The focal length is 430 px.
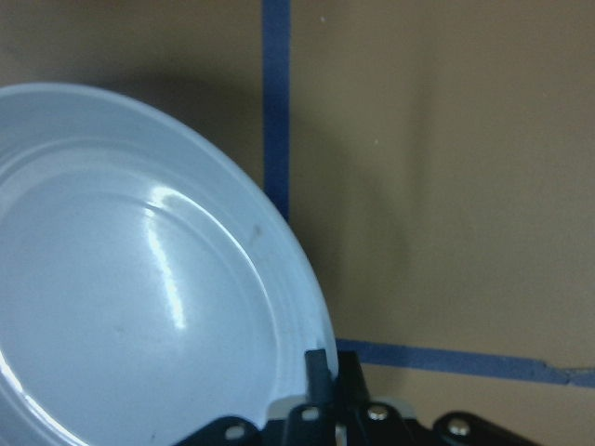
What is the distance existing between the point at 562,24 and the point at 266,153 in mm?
113

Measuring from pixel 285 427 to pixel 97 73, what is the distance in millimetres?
153

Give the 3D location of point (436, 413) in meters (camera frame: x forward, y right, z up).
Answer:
(0.185, 0.059, -0.082)

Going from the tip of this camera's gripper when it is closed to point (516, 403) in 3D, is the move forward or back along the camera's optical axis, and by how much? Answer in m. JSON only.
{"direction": "forward", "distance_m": 0.019}

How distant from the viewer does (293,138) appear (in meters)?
0.168

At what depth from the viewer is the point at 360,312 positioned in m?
0.180

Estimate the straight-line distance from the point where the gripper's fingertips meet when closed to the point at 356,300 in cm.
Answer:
3.4

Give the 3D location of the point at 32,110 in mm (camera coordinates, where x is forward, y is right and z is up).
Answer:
(152, -95, 40)

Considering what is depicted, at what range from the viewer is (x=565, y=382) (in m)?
0.173

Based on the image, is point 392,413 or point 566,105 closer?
point 392,413

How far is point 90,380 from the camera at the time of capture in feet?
0.640

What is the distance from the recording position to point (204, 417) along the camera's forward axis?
18.8 centimetres

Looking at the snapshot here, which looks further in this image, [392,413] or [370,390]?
[370,390]

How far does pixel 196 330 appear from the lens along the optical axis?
0.594ft

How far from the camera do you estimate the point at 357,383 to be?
13.2 cm

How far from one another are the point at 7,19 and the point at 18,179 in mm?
68

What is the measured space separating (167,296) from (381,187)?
0.098m

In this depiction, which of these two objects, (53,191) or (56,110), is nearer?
(56,110)

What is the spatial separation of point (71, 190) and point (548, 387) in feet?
0.683

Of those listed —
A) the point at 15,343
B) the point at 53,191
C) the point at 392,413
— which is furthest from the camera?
the point at 15,343

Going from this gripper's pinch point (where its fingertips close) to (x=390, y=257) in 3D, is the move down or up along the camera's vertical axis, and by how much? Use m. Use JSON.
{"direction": "up", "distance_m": 0.044}

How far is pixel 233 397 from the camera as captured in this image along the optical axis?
0.183m

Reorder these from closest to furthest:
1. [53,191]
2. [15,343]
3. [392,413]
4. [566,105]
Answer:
[392,413] → [566,105] → [53,191] → [15,343]

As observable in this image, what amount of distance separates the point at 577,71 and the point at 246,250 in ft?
0.437

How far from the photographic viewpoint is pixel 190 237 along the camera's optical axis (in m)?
0.171

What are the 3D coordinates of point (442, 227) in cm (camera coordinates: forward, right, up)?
(16.7, 5.5, -0.2)

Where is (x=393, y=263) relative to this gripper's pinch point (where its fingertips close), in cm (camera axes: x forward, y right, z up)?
(1.2, 2.6, 4.2)
